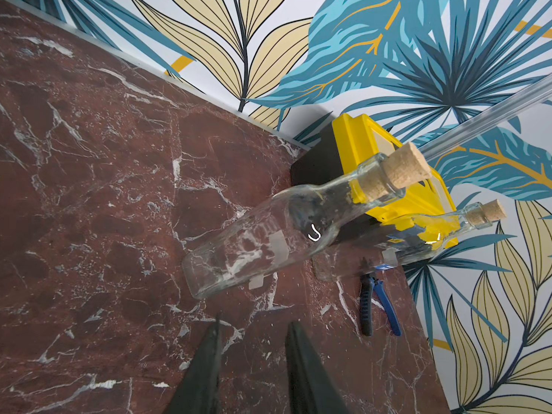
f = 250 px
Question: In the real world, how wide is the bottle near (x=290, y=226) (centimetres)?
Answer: 5.1 centimetres

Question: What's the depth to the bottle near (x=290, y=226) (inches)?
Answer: 7.6 inches

